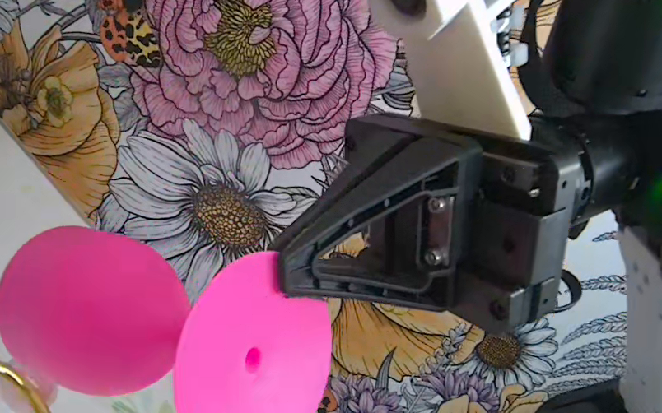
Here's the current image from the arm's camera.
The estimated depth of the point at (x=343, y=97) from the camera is 70 centimeters.
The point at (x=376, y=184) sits 22 centimeters from the camera.
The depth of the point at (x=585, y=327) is 74 centimeters.
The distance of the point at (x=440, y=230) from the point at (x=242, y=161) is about 54 centimeters.
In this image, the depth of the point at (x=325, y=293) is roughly 21 centimeters.
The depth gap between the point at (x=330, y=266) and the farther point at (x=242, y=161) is 53 centimeters.
